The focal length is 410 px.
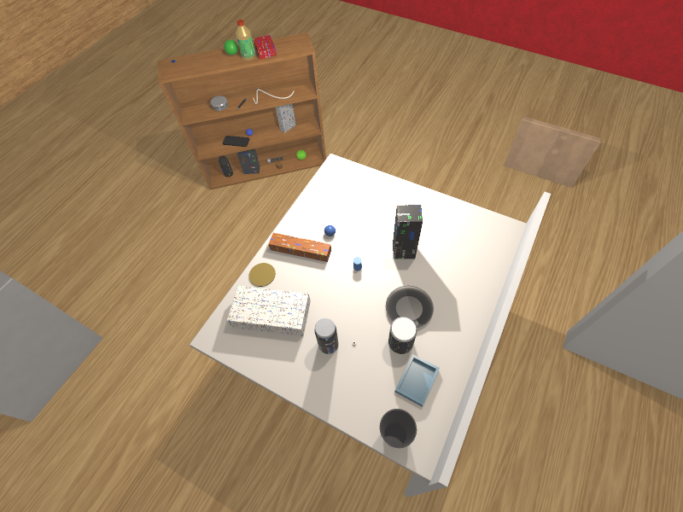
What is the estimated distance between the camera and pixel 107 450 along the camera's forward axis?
180.4 centimetres

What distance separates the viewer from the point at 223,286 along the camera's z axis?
7.230 feet

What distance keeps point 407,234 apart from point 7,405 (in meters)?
1.809

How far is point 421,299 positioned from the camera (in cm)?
129.0

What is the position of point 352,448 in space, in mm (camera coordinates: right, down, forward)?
(46, 821, 1764)

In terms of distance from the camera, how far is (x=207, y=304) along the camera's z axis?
7.062 ft

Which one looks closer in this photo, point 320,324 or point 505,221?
point 320,324

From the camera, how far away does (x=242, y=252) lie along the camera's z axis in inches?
91.01

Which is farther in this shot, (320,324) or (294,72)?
(294,72)

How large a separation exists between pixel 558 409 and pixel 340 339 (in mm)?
1187

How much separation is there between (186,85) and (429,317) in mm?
1750

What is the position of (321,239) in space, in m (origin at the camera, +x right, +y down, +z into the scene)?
(-0.070, -0.058, 1.434)

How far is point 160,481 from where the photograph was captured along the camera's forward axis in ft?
5.677

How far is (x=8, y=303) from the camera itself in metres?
1.566

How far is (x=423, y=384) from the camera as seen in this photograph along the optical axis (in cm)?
115.9

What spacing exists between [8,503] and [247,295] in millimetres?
1486

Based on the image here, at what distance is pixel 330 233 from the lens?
1.410 m

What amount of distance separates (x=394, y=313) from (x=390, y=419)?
1.031 feet

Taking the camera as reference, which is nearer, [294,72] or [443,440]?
[443,440]

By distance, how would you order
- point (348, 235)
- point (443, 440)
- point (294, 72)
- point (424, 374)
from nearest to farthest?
point (443, 440)
point (424, 374)
point (348, 235)
point (294, 72)

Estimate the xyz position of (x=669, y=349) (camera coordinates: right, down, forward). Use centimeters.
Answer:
(126.0, 35.9, 158.6)

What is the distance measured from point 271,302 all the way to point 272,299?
1.2 cm

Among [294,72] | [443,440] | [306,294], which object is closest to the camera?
[443,440]
